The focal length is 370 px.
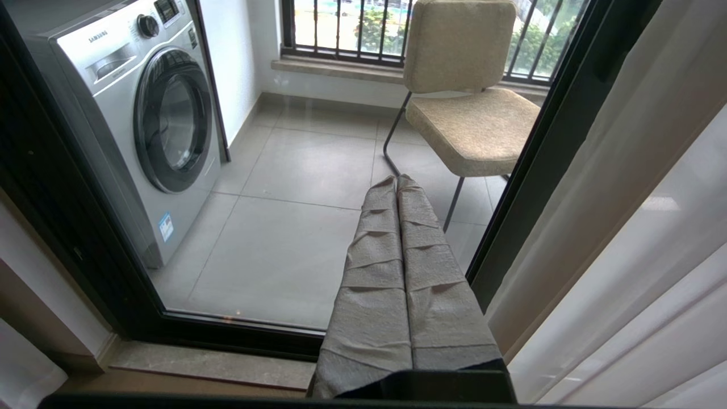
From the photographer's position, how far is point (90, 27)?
840 millimetres

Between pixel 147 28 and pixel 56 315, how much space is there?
2.542ft

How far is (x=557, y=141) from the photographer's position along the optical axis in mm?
546

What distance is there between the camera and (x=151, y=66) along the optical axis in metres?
1.023

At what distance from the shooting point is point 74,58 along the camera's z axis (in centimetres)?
80.2

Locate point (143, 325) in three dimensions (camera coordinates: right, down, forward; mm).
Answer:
(-673, 337, 1099)

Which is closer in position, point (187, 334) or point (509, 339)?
point (509, 339)

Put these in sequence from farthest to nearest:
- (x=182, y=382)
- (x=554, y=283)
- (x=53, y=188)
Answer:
1. (x=182, y=382)
2. (x=53, y=188)
3. (x=554, y=283)

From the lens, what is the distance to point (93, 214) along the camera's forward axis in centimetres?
80.8

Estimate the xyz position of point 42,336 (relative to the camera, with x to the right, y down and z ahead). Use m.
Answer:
(-0.821, 0.310, 0.926)

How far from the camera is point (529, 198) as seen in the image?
2.041 feet

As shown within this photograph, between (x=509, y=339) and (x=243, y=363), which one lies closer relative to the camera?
(x=509, y=339)

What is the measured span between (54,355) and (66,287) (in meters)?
0.252

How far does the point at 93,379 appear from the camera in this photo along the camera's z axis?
1037 millimetres

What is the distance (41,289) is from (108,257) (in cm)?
13.7

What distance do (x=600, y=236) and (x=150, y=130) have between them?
3.717 ft

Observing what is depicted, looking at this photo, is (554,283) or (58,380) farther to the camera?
(58,380)

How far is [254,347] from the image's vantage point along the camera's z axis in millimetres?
1117

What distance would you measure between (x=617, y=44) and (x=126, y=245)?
1.052 m

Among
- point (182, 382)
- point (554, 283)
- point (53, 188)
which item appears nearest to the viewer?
point (554, 283)

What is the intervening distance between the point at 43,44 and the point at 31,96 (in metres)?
0.248

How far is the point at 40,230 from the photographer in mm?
770

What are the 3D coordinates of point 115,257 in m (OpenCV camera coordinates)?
(-0.629, 0.111, 0.910)
